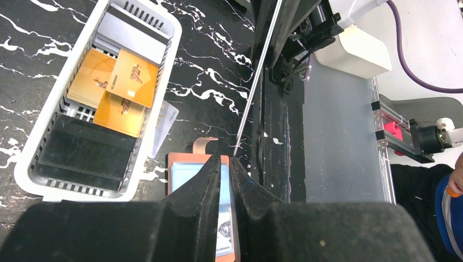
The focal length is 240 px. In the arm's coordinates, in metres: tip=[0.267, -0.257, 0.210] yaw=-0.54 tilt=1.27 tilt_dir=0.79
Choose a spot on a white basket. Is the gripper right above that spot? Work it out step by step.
White basket: pixel (57, 190)
Spot straight below the gripper: (134, 185)
Gap right in the image ≈ -0.081 m
Gap up in the image ≈ -0.013 m
Image right, in the arm's axes = (cos(yaw), sin(yaw)) = (cos(-0.54), sin(-0.54)) = (0.858, -0.514)
Image up, in the arm's axes = (-sin(yaw), cos(yaw)) = (0.514, 0.858)
Move = gap right * image right + gap up * image up = -0.081 * (0.858, -0.514) + (-0.013) * (0.514, 0.858) = (-0.076, 0.030) m
Target = tip + move = (0.267, -0.257) + (-0.076, 0.030) = (0.191, -0.227) m
Length of the move = sqrt((-0.076)^2 + 0.030^2) = 0.082 m
Lined up (within 0.02 m)? 0.082 >= 0.02, so no
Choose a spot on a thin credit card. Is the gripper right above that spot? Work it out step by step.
Thin credit card: pixel (89, 84)
Spot straight below the gripper: (134, 185)
Gap right in the image ≈ -0.071 m
Gap up in the image ≈ 0.108 m
Image right, in the arm's axes = (cos(yaw), sin(yaw)) = (cos(-0.54), sin(-0.54)) = (0.858, -0.514)
Image up, in the arm's axes = (-sin(yaw), cos(yaw)) = (0.514, 0.858)
Move = gap right * image right + gap up * image up = -0.071 * (0.858, -0.514) + 0.108 * (0.514, 0.858) = (-0.005, 0.129) m
Target = tip + move = (0.267, -0.257) + (-0.005, 0.129) = (0.262, -0.128) m
Length of the move = sqrt((-0.005)^2 + 0.129^2) = 0.129 m
Lined up (within 0.02 m)? 0.129 >= 0.02, so no
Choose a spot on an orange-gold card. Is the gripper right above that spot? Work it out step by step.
Orange-gold card: pixel (132, 79)
Spot straight below the gripper: (134, 185)
Gap right in the image ≈ -0.027 m
Gap up in the image ≈ 0.126 m
Image right, in the arm's axes = (cos(yaw), sin(yaw)) = (cos(-0.54), sin(-0.54)) = (0.858, -0.514)
Image up, in the arm's axes = (-sin(yaw), cos(yaw)) = (0.514, 0.858)
Move = gap right * image right + gap up * image up = -0.027 * (0.858, -0.514) + 0.126 * (0.514, 0.858) = (0.042, 0.122) m
Target = tip + move = (0.267, -0.257) + (0.042, 0.122) = (0.309, -0.135) m
Length of the move = sqrt(0.042^2 + 0.122^2) = 0.129 m
Lined up (within 0.02 m)? 0.129 >= 0.02, so no
